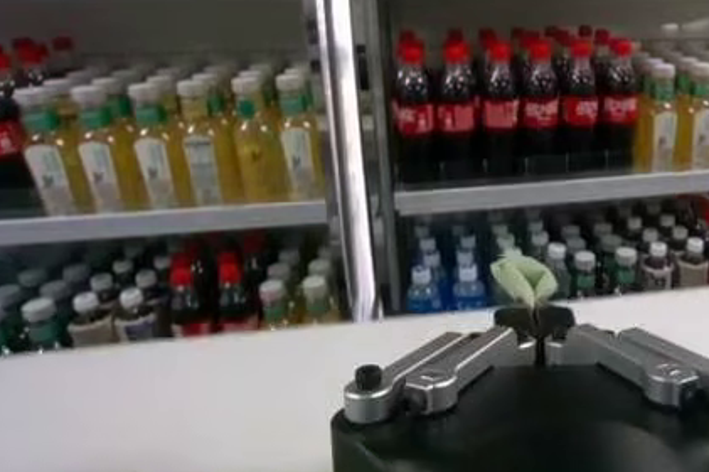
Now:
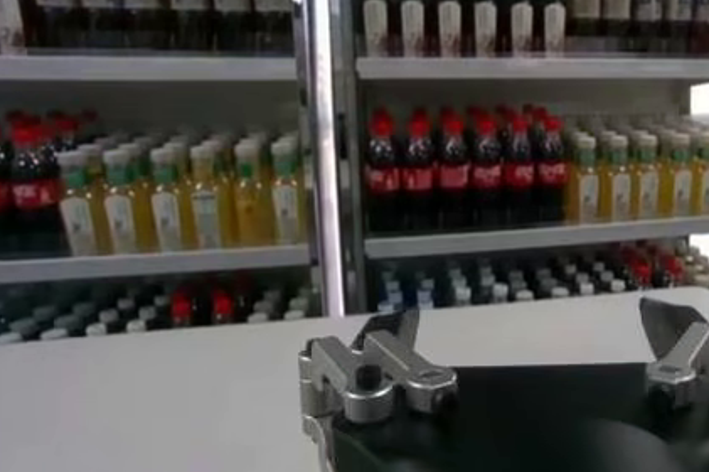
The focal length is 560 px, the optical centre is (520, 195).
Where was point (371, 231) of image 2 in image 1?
[401, 182]
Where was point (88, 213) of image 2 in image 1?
[60, 163]
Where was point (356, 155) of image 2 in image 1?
[380, 91]
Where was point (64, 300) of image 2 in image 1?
[54, 262]
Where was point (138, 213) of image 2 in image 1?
[120, 163]
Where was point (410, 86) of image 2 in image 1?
[441, 6]
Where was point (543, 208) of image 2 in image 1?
[608, 152]
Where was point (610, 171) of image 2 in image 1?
[691, 106]
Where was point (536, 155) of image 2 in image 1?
[601, 88]
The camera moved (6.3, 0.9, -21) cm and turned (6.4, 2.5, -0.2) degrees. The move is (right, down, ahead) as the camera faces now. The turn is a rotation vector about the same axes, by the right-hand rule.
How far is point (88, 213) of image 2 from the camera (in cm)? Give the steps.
In image 1: (60, 163)
Lens distortion: small
With the camera's turn undone = (60, 163) rotated by (-6.4, -2.5, 0.2) degrees = (18, 224)
Parallax in x = 18 - 88 = -70 px
Pixels from centre = 18 - 520 = -502 px
Depth = (focal length × move right - pixels from centre × move ahead) / parallax = (560 × 6.3 - (-502) × (-21)) / (-70) = (3528 - 10542) / (-70) = -7014 / (-70) = 100.2 cm
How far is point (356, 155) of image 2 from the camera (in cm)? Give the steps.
In image 1: (380, 91)
Lens distortion: small
With the camera's turn undone = (380, 91) rotated by (-6.4, -2.5, 0.2) degrees = (356, 153)
Parallax in y = 153 - 155 = -2 px, too small to triangulate
Estimated depth ≈ 104.4 cm
